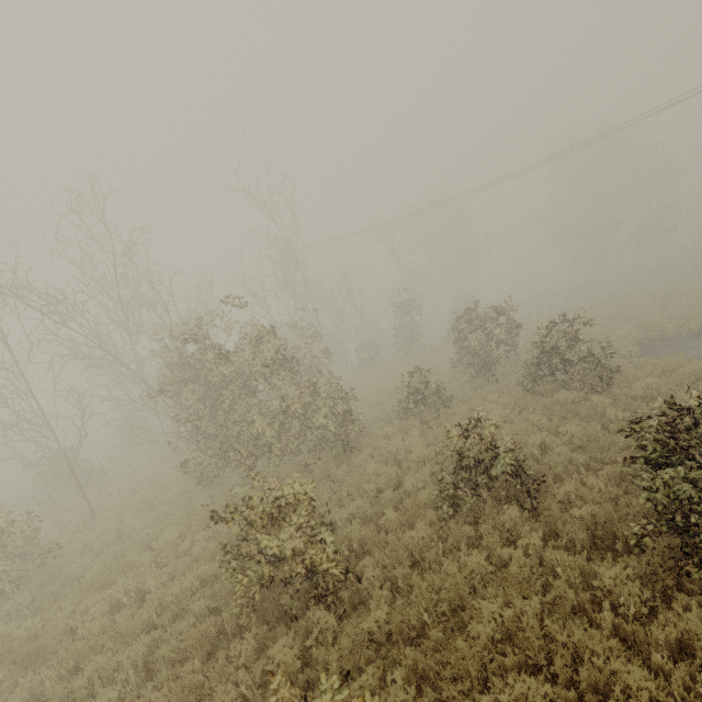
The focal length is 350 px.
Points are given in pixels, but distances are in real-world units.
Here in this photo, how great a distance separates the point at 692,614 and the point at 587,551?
1.72 m

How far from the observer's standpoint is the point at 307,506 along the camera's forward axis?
6383 mm

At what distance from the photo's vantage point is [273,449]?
35.4 feet

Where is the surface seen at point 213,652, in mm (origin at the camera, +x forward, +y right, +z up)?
(6422, -2519, -5509)

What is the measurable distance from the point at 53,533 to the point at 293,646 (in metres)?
12.6

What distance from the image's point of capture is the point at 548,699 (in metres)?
4.20

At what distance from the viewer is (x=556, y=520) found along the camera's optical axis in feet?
22.1

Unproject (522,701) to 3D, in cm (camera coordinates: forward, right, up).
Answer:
(408, 199, -407)

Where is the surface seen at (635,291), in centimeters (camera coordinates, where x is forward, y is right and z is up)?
(2492, 2021, 424)

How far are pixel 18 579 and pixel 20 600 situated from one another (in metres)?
2.23

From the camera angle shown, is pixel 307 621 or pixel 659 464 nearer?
pixel 659 464

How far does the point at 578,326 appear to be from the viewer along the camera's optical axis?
474 inches

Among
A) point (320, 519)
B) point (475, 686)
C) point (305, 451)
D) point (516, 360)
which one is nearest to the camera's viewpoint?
point (475, 686)

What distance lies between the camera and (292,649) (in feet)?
19.5

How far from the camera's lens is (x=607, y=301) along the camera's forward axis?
24984mm

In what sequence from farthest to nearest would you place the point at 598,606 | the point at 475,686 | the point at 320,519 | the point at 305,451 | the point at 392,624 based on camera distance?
the point at 305,451 → the point at 320,519 → the point at 392,624 → the point at 598,606 → the point at 475,686

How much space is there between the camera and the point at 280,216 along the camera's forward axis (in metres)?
20.7

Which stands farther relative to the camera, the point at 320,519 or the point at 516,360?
the point at 516,360

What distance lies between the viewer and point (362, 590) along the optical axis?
649 cm

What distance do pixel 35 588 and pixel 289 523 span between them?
345 inches

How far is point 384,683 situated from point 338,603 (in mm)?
1691

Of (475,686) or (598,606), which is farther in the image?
(598,606)

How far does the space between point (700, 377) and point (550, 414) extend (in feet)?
14.6
